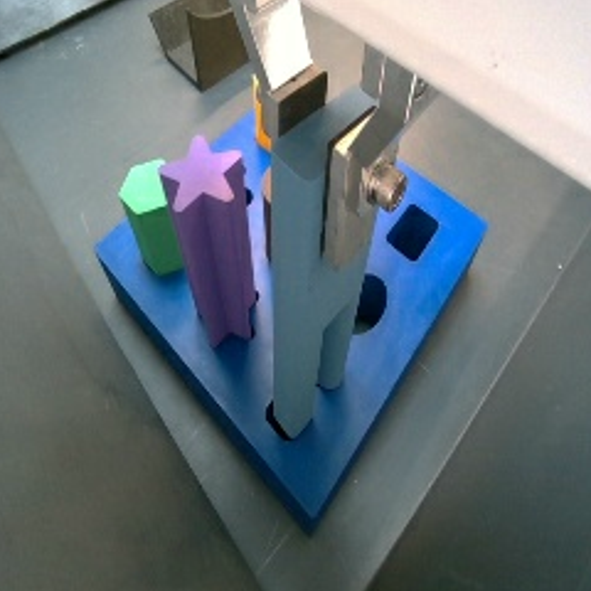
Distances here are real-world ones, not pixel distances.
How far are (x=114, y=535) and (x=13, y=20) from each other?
0.554 meters

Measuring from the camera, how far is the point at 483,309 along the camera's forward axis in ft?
1.119

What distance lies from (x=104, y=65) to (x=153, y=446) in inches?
16.57

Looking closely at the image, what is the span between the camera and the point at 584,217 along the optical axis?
39.1cm

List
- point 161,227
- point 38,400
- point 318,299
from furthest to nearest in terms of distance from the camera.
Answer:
point 161,227 → point 38,400 → point 318,299

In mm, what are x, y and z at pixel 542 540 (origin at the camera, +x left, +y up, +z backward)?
(-99, -74, -153)

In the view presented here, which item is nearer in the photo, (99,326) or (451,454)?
(451,454)

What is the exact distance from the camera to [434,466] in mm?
281

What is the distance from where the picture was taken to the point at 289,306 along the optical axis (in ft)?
0.556

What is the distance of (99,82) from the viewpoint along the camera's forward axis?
0.489 meters

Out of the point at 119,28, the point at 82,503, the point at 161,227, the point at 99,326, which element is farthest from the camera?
the point at 119,28

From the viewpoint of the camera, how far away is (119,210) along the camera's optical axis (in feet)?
1.285

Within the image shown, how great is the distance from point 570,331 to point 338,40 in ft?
1.353

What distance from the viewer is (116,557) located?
0.197 metres

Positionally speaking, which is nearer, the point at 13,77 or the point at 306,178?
the point at 306,178

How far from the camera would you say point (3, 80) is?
490 mm

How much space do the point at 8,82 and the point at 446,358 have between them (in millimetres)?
576

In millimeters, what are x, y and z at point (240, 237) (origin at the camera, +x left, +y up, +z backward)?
(31, 24, -217)

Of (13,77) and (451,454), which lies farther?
(13,77)

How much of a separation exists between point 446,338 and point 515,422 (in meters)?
0.095

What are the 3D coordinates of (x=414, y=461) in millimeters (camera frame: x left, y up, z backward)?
(-88, -92, -282)

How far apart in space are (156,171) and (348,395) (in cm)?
17.6

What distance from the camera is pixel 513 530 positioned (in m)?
0.172
